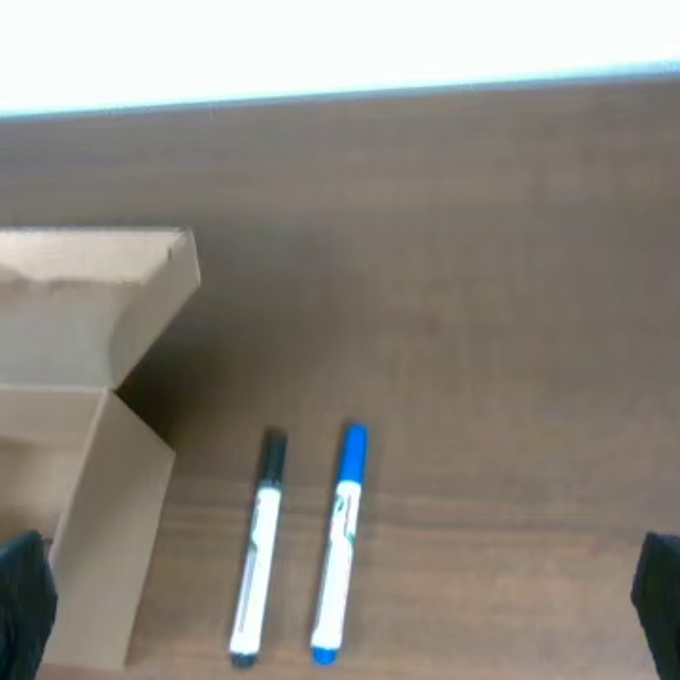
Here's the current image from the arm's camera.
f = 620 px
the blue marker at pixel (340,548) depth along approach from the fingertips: 207 millimeters
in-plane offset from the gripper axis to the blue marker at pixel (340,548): left 7 millimeters and down 194 millimeters
